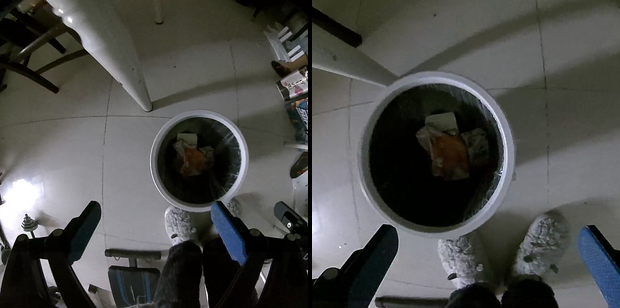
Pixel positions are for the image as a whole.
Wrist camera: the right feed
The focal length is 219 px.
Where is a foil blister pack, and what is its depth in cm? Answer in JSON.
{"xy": [477, 143], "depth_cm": 44.9}
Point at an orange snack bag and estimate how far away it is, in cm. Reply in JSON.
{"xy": [450, 151], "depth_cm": 43.5}
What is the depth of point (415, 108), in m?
0.386
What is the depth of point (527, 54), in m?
0.534
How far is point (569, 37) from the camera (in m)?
0.518
